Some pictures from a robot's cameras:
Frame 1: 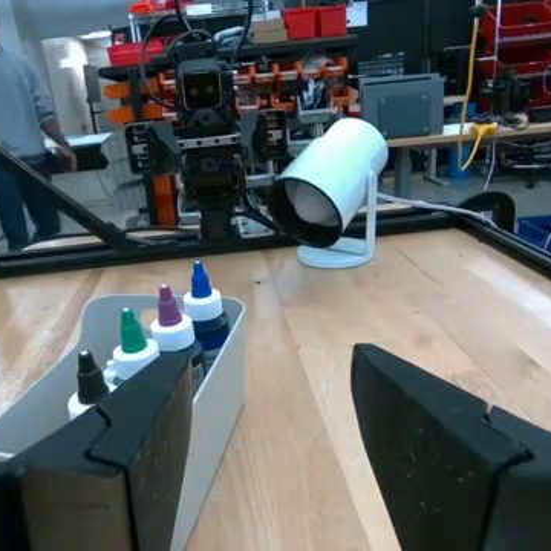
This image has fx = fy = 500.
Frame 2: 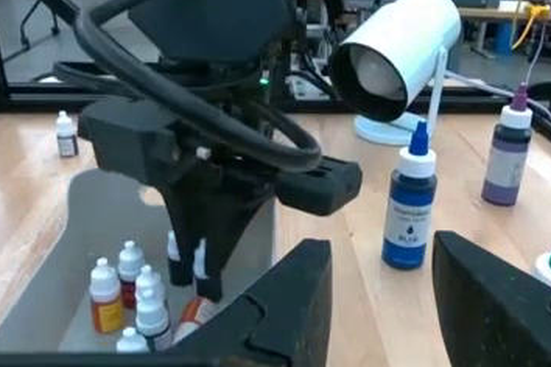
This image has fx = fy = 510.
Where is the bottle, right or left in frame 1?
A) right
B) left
B
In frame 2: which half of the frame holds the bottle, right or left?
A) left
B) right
B
